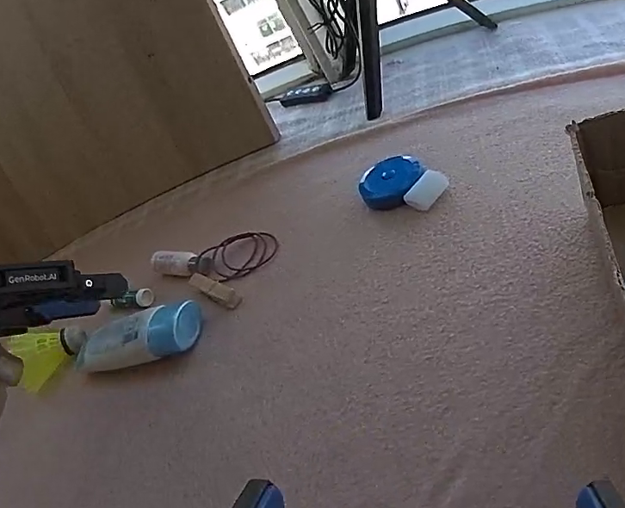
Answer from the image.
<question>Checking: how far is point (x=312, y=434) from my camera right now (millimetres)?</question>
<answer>280</answer>
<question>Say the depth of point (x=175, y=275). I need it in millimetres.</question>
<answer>472</answer>
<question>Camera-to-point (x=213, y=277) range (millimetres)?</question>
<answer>434</answer>
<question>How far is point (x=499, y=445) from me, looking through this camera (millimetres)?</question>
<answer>221</answer>
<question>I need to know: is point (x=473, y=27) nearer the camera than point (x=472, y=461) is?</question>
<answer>no</answer>
